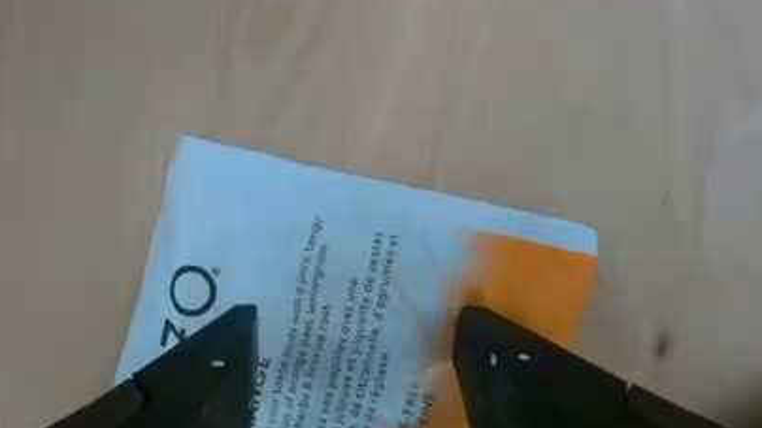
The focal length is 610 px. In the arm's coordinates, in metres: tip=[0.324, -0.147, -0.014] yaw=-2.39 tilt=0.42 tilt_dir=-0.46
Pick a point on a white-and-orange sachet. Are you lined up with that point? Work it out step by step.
White-and-orange sachet: at (355, 374)
Where the gripper would land: (357, 340)
Error right in the picture ≈ -0.001 m
Error up in the picture ≈ -0.005 m
Picture right, in the arm's axes = (cos(yaw), sin(yaw)) = (cos(-2.39), sin(-2.39)) = (-0.731, -0.683)
Picture up, in the arm's axes = (-sin(yaw), cos(yaw)) = (0.683, -0.731)
Move = error right · picture right + error up · picture up = -0.001 · (-0.731, -0.683) + (-0.005) · (0.683, -0.731) = (-0.003, 0.004) m
Goal = tip + move = (0.324, -0.147) + (-0.003, 0.004) = (0.321, -0.143) m
Distance to move = √((-0.003)² + 0.004²) = 0.005 m
Lined up (within 0.02 m)? 0.005 < 0.02, so yes
